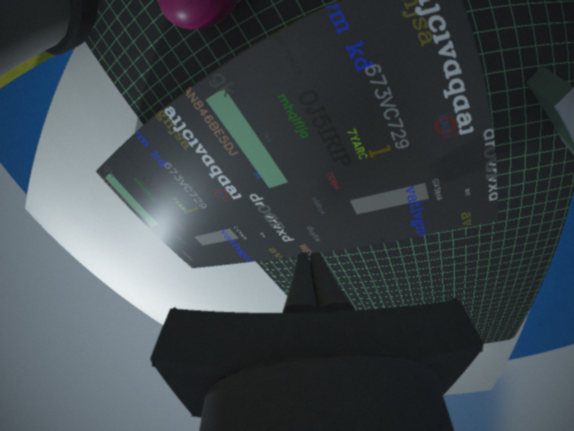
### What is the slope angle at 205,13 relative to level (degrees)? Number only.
51

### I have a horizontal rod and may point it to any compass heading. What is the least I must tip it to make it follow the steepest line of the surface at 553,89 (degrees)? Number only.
90

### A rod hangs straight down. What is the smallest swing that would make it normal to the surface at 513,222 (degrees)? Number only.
0

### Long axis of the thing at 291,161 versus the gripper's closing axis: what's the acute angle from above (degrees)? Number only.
30

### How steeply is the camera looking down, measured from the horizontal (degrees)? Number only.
42

